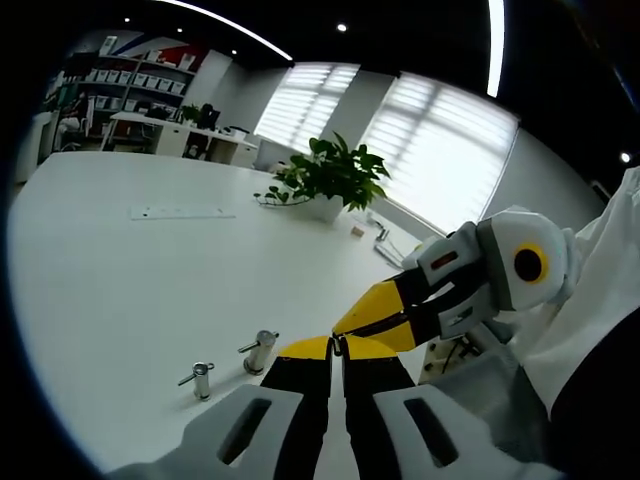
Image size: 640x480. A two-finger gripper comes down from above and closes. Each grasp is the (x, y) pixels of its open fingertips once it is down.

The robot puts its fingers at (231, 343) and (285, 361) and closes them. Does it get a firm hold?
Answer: Yes

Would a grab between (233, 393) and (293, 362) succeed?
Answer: No

